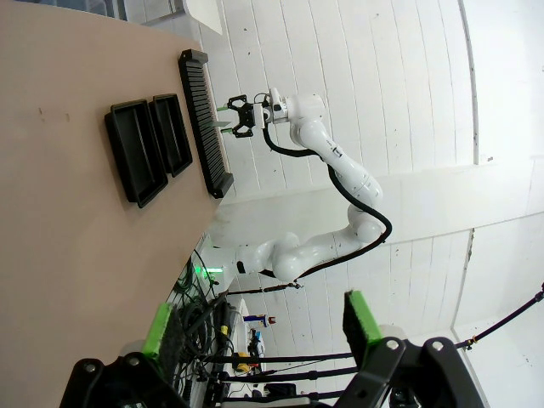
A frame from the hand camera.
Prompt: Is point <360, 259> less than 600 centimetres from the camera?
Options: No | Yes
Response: Yes

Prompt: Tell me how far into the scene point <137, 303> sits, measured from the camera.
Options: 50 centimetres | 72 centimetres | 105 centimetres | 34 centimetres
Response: 50 centimetres

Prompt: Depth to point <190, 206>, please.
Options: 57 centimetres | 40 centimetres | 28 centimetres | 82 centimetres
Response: 82 centimetres

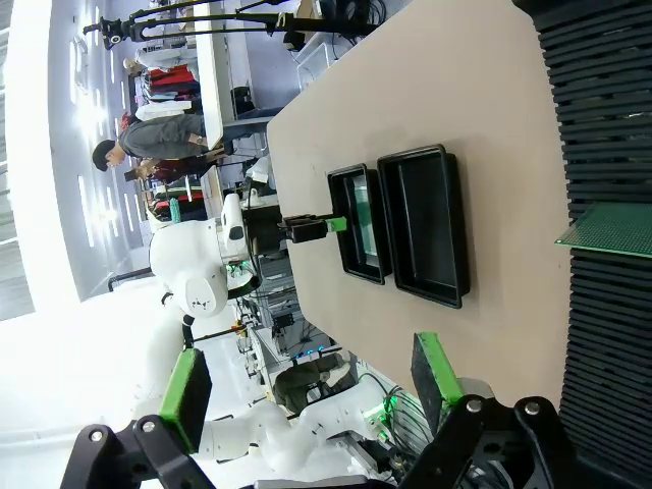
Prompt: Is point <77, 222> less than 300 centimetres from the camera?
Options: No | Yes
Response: No

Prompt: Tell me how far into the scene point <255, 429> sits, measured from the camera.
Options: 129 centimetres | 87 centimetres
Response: 87 centimetres

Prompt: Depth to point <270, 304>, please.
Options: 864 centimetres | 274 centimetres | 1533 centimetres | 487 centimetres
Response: 274 centimetres

